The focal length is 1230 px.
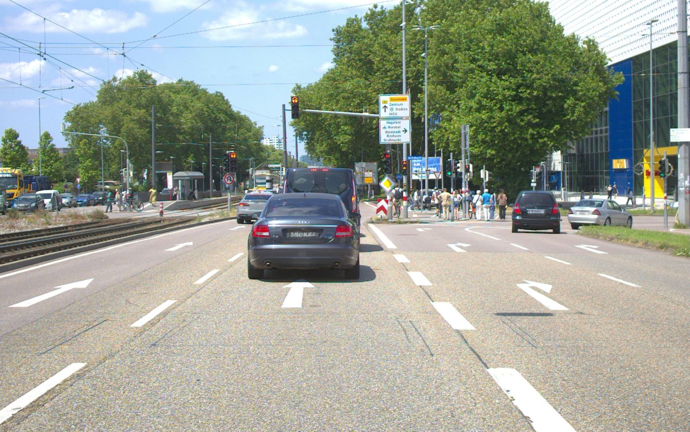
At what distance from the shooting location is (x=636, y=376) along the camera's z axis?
1011 centimetres

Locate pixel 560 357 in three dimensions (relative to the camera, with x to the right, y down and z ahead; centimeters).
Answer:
(196, 127, 1120)

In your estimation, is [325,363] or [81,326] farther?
[81,326]

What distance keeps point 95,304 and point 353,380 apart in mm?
7107

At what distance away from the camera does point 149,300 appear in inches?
647

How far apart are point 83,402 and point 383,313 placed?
6815mm

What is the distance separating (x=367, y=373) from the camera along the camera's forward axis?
10.1 m

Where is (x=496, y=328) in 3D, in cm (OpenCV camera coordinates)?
(167, 123, 1359)

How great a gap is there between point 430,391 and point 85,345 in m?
4.11

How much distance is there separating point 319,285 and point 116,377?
9.47 meters

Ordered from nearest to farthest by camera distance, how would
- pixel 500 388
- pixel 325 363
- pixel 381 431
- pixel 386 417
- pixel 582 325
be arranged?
pixel 381 431
pixel 386 417
pixel 500 388
pixel 325 363
pixel 582 325

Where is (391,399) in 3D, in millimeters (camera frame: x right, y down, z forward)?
(334, 1305, 8872)

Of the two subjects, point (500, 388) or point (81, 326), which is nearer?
point (500, 388)

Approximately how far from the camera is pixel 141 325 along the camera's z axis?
13.5 metres

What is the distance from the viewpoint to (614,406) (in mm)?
8645

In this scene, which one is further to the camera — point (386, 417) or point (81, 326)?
point (81, 326)

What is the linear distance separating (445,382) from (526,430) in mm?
1896

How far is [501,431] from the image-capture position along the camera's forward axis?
304 inches

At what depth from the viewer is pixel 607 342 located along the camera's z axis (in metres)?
12.5

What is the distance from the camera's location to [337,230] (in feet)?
64.2

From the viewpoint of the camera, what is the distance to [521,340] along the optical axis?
41.2 ft

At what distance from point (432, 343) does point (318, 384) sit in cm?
278

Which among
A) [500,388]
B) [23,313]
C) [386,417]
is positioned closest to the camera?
[386,417]
